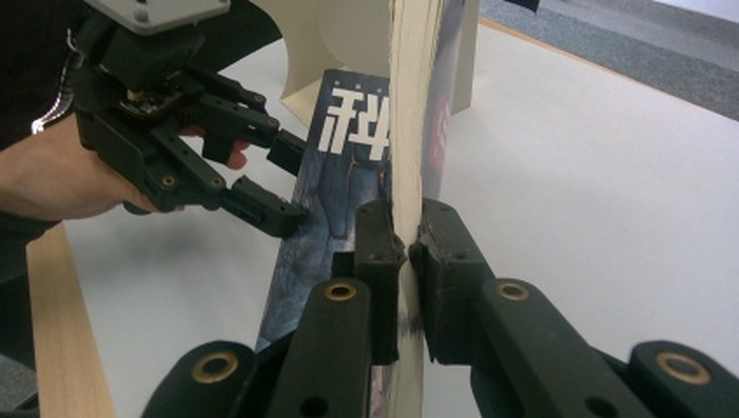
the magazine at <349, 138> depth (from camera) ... 8.3 inches.
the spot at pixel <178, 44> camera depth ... 7.5 inches.
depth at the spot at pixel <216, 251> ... 12.2 inches.
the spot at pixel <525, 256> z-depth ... 10.6 inches.
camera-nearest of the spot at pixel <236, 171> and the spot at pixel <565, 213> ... The spot at pixel <565, 213>.
